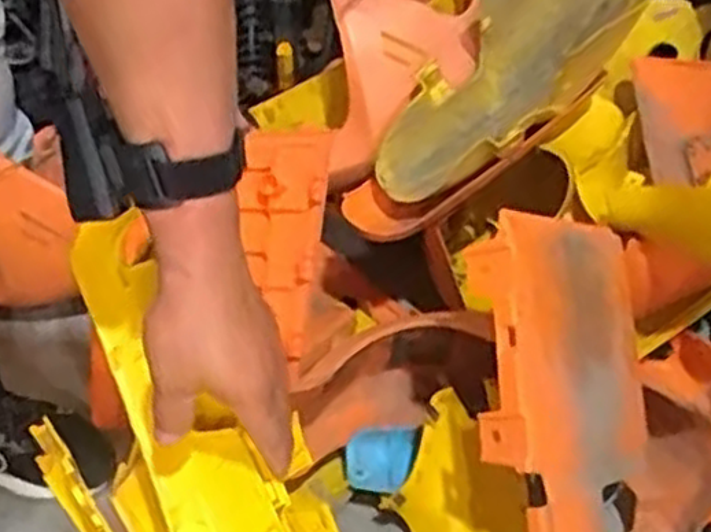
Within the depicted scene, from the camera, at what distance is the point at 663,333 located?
1051 millimetres

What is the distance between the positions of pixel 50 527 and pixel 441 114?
0.596 m

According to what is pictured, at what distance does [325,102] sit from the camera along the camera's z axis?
3.730 feet

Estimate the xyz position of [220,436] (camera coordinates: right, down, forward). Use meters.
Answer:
(-0.090, 0.114, 0.597)

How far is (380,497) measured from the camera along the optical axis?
0.908 m

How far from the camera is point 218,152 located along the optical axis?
19.20 inches

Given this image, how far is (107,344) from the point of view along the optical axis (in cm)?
62.8

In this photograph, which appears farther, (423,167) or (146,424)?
(423,167)

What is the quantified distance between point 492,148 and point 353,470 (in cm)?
36.5

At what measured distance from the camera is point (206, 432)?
59.6 centimetres

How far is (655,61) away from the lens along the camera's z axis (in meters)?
1.175

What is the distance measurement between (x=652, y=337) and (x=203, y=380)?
2.259 ft

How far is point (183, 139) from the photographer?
47.3 cm

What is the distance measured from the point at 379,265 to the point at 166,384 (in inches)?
28.88

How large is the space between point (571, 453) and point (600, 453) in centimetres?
5.5

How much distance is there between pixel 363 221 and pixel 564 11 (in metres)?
0.325

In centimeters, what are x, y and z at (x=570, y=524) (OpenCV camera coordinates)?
(17.8, 21.5, 73.9)

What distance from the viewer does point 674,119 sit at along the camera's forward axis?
3.566 feet

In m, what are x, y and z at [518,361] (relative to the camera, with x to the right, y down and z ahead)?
(0.134, 0.080, 0.753)
